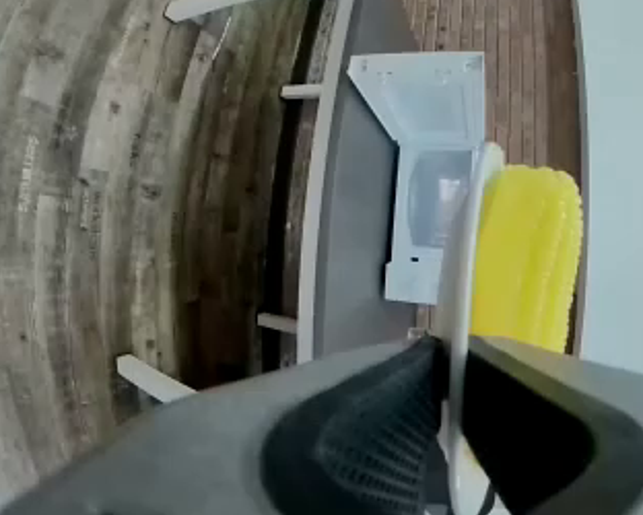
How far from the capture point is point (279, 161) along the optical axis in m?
1.550

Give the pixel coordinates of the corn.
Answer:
[528, 256]

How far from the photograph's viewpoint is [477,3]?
103.8cm

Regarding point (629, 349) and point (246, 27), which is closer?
point (629, 349)

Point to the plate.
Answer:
(464, 264)

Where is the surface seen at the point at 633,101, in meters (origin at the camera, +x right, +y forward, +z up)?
(1.137, 0.665, 0.569)

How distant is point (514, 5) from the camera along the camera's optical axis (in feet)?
3.118

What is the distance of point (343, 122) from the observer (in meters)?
0.544

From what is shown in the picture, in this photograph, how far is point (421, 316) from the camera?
1291 millimetres

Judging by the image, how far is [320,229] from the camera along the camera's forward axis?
55.9 cm

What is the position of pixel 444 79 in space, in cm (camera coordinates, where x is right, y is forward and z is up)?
(18.5, 43.1, 29.5)

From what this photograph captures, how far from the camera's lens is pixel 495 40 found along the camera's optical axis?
101.9 centimetres

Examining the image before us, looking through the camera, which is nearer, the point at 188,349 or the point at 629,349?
the point at 629,349

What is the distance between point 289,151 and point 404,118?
99.5cm

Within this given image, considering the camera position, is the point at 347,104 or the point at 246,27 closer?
the point at 347,104

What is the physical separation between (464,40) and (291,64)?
893 millimetres

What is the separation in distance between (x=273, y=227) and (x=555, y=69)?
1.526 metres

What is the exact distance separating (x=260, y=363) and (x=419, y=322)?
2.710ft

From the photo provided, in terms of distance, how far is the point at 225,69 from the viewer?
3.847 ft
